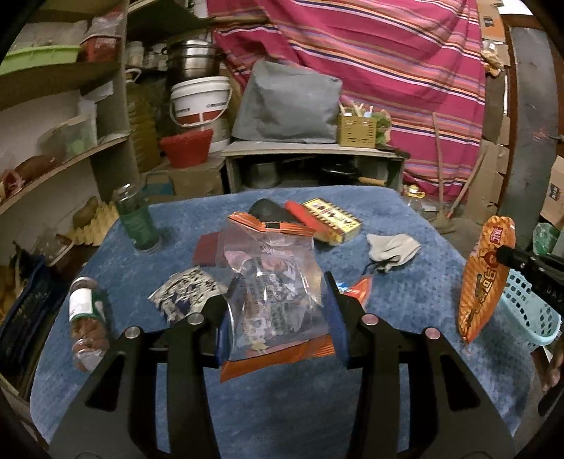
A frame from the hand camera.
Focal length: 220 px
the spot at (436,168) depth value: 46.4 inches.
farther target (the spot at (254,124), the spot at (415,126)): The spot at (415,126).
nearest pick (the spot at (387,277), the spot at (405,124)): The spot at (387,277).
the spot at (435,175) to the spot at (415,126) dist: 14.7 inches.
